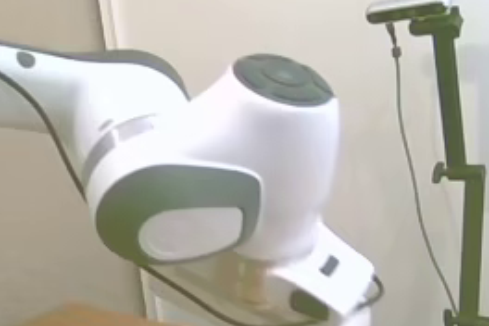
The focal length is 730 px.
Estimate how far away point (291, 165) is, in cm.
47.5
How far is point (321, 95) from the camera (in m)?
0.47
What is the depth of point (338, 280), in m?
0.54
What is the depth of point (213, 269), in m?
0.57
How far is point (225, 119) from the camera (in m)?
0.46
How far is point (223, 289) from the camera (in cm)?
61.5
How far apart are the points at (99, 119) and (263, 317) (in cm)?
21.8
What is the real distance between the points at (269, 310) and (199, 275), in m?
0.07
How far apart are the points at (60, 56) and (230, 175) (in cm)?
16.4
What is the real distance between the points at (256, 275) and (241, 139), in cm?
12.3
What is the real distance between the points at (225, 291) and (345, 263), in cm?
10.9
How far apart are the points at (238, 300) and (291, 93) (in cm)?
21.2
